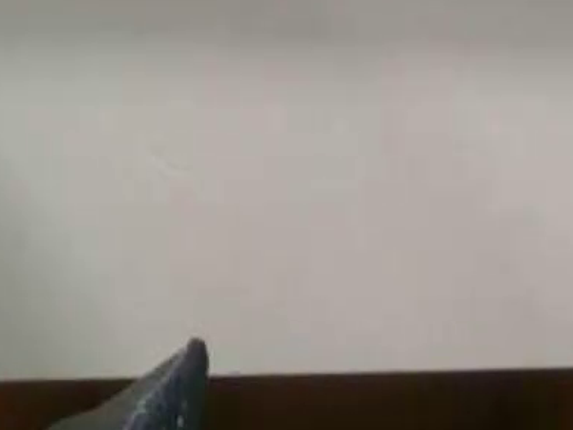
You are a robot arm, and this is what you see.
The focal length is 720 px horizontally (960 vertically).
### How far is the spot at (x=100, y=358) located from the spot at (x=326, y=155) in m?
0.117

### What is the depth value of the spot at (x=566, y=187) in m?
0.294

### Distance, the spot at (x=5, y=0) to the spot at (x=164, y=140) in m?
0.067

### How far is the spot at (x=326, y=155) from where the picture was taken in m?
0.295

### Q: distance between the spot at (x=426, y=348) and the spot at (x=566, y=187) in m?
0.079

